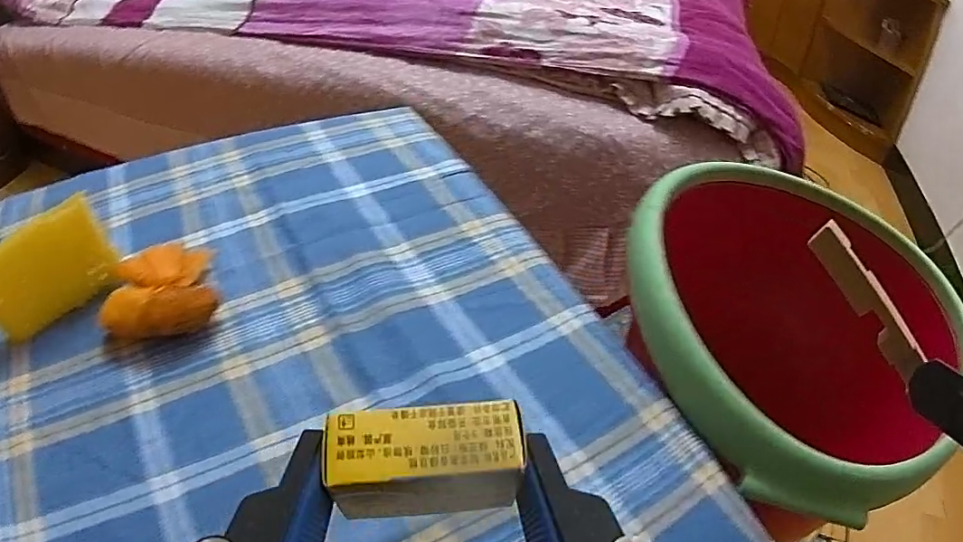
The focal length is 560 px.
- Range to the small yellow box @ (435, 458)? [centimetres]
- That's 10.6cm.
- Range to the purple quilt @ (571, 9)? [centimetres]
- That's 73.9cm.
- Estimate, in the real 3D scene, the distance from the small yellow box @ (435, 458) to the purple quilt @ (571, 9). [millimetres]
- roughly 820mm
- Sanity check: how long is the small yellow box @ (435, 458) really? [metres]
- Looks like 0.040m.
